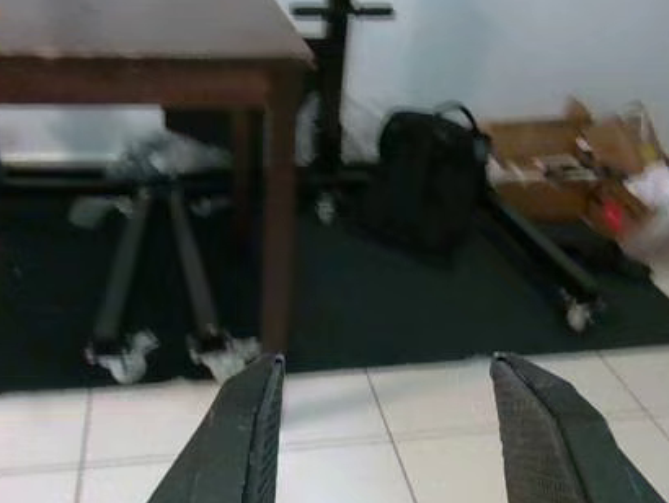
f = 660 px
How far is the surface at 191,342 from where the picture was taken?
around 45.9 in
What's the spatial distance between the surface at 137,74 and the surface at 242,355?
around 21.8 in
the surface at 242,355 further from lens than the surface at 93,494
yes
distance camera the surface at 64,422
around 43.2 in
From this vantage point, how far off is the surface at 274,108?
around 34.2 in
